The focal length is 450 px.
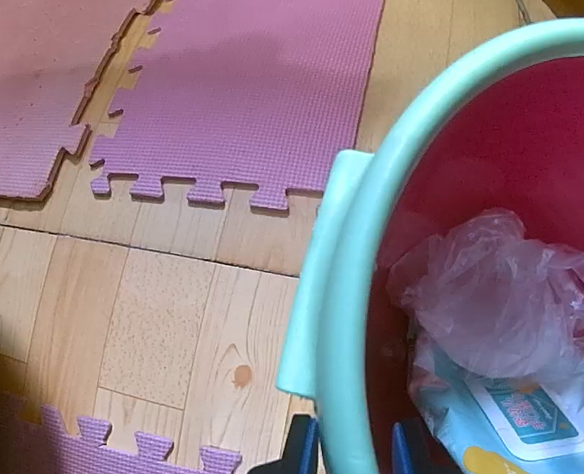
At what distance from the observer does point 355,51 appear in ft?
1.396

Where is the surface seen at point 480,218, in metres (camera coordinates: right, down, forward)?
(0.106, -0.013, 0.238)

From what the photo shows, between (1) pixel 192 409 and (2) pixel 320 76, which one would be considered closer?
(1) pixel 192 409

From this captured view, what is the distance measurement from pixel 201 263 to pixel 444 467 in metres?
0.307

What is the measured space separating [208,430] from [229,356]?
63 mm

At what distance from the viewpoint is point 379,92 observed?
411mm

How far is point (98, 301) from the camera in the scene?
0.368m

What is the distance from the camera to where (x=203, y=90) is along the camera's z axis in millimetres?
421

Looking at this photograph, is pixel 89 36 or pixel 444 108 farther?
pixel 89 36

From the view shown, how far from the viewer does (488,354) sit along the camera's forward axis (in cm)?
24.4

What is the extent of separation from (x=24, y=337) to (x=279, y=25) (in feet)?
1.317

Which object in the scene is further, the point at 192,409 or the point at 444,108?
the point at 192,409

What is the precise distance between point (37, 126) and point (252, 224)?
28.0 cm

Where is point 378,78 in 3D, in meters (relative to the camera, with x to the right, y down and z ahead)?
(0.081, -0.160, 0.417)

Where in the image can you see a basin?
(344, 401)

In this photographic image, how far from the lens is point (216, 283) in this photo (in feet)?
1.196

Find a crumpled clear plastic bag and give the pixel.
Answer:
(507, 300)

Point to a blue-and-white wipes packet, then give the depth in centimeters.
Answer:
(543,438), 20.5 centimeters

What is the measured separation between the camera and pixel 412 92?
0.411 m

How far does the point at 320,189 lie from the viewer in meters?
0.379
